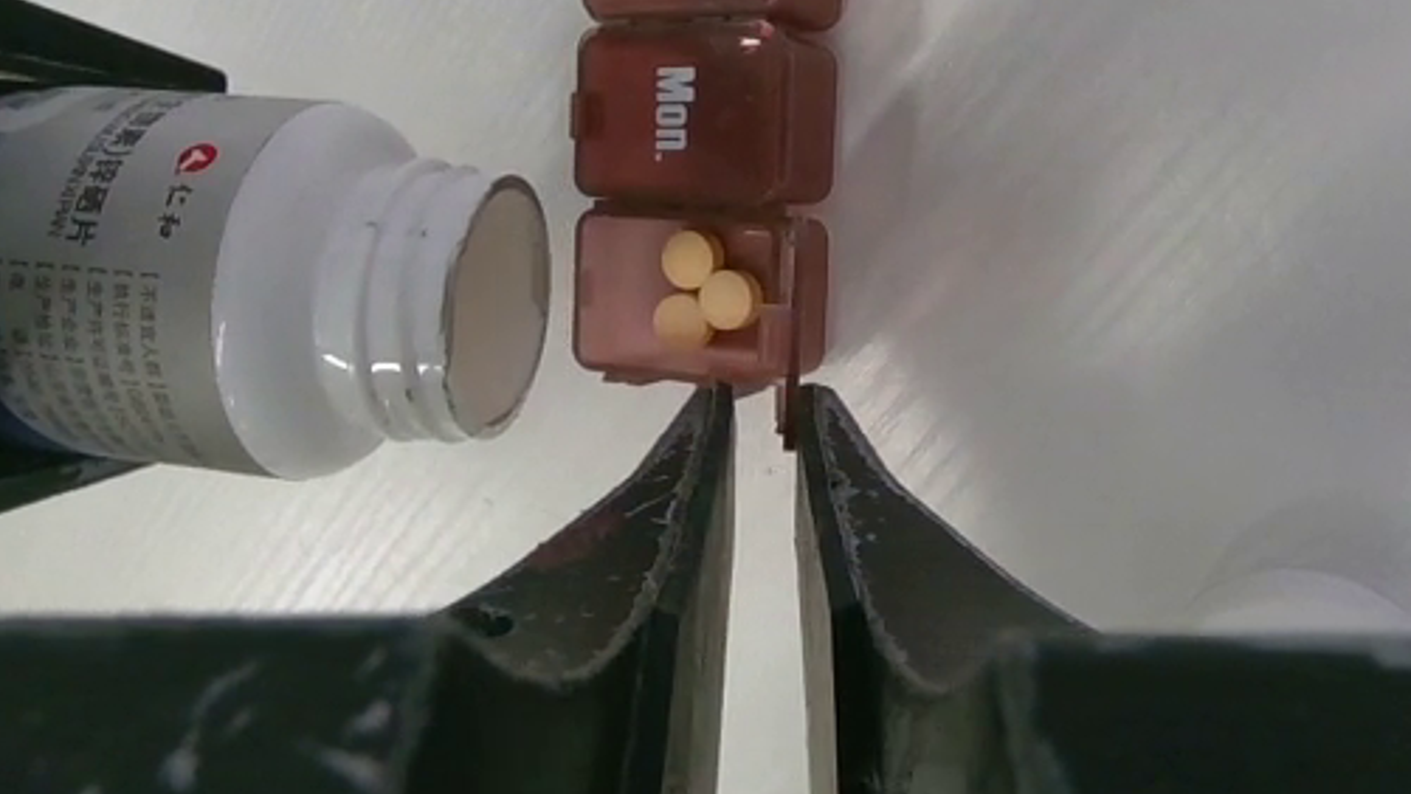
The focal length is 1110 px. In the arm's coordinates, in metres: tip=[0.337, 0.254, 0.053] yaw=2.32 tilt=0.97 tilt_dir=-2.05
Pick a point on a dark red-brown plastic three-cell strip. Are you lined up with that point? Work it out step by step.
Dark red-brown plastic three-cell strip: pixel (702, 114)
Where the gripper would land if it went straight down: (868, 388)
Offset right in the picture ≈ -0.019 m
Offset up in the picture ≈ 0.043 m
Picture right, in the arm's axes = (cos(yaw), sin(yaw)) = (cos(2.32), sin(2.32)) = (-0.681, 0.732)
Picture up, in the arm's axes = (-sin(yaw), cos(yaw)) = (-0.732, -0.681)
Move = offset right × picture right + offset up × picture up = -0.019 × (-0.681, 0.732) + 0.043 × (-0.732, -0.681) = (-0.019, -0.043) m
Goal = tip + move = (0.337, 0.254) + (-0.019, -0.043) = (0.318, 0.211) m
Distance to move = √((-0.019)² + (-0.043)²) = 0.047 m
Lined up (within 0.02 m)? 0.047 ≥ 0.02, so no
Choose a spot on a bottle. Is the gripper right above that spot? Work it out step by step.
Bottle: pixel (147, 274)
Where the gripper would land if it went straight down: (868, 388)
Offset right in the picture ≈ -0.054 m
Offset up in the picture ≈ 0.018 m
Picture right, in the arm's axes = (cos(yaw), sin(yaw)) = (cos(2.32), sin(2.32)) = (-0.681, 0.732)
Picture up, in the arm's axes = (-sin(yaw), cos(yaw)) = (-0.732, -0.681)
Move = offset right × picture right + offset up × picture up = -0.054 × (-0.681, 0.732) + 0.018 × (-0.732, -0.681) = (0.024, -0.052) m
Goal = tip + move = (0.337, 0.254) + (0.024, -0.052) = (0.361, 0.202) m
Distance to move = √(0.024² + (-0.052)²) = 0.057 m
Lined up (within 0.02 m)? 0.057 ≥ 0.02, so no
